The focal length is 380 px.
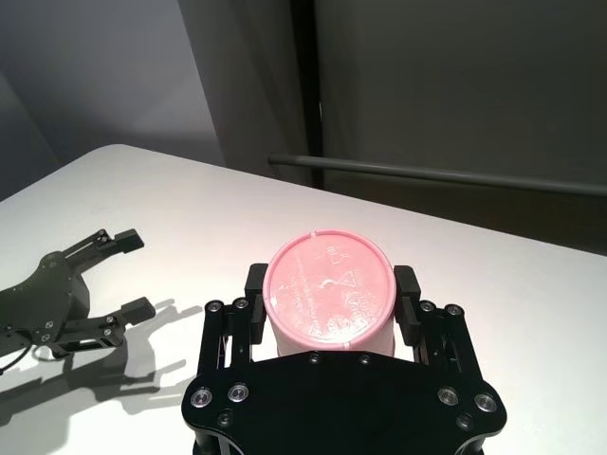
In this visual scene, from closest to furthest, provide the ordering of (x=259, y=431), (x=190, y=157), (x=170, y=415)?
(x=259, y=431) < (x=170, y=415) < (x=190, y=157)

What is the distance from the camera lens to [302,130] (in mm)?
1009

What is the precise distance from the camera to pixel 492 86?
0.76m

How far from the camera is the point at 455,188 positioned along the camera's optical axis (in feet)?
3.01

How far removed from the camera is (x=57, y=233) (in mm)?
529

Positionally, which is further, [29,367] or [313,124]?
[313,124]

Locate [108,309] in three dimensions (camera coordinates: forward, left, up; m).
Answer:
(0.411, 0.218, -0.086)

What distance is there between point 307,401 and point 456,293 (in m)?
0.31

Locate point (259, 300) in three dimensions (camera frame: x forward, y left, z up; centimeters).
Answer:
(15.8, 2.0, -2.9)

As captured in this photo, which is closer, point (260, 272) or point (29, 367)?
point (260, 272)

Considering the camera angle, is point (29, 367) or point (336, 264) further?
point (29, 367)

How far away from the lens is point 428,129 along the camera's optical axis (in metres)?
0.88

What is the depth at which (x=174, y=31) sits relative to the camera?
1.814ft

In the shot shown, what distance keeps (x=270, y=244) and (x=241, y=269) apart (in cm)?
5.0

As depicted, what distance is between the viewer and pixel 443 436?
0.310ft

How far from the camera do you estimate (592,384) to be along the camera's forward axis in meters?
0.29

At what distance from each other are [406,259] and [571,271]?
0.16 m

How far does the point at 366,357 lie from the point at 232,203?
1.456 feet

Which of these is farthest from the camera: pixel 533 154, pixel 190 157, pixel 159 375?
pixel 533 154

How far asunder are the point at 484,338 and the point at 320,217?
0.24 metres

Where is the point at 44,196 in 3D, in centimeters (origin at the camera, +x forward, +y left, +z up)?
(61.2, 43.3, 5.8)

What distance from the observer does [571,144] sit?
0.78 meters

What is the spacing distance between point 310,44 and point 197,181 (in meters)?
0.51
